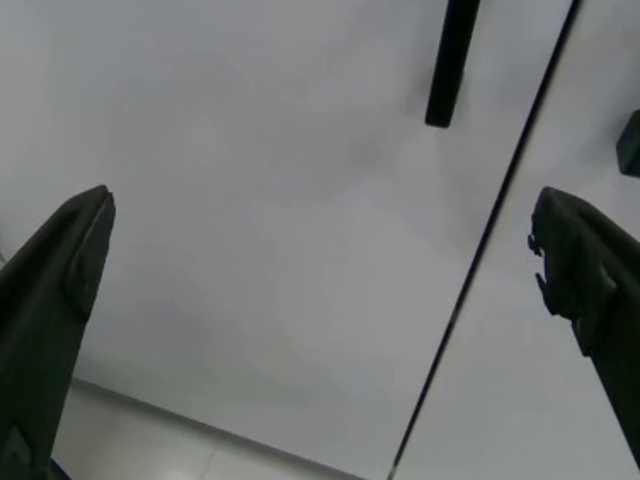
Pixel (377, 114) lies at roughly 0.273 metres from the camera.
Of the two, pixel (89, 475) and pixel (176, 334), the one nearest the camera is pixel (176, 334).
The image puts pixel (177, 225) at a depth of 0.380 metres.
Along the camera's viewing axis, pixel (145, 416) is 0.724 metres out.
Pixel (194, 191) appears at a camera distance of 0.348 metres.
